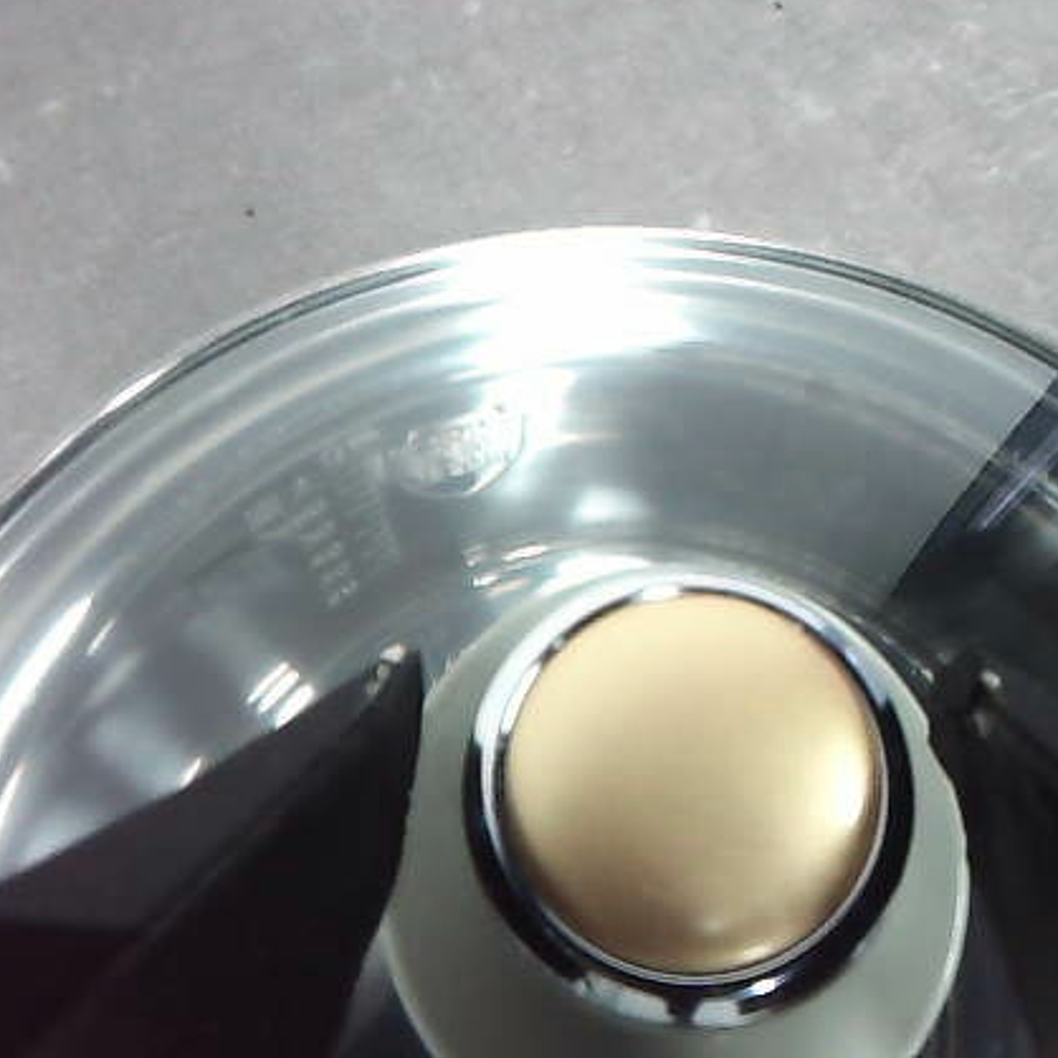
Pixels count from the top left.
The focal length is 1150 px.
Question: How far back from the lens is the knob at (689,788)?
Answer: Roughly 11.5 centimetres.

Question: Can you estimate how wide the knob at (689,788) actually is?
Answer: The knob at (689,788): about 3.7 centimetres.

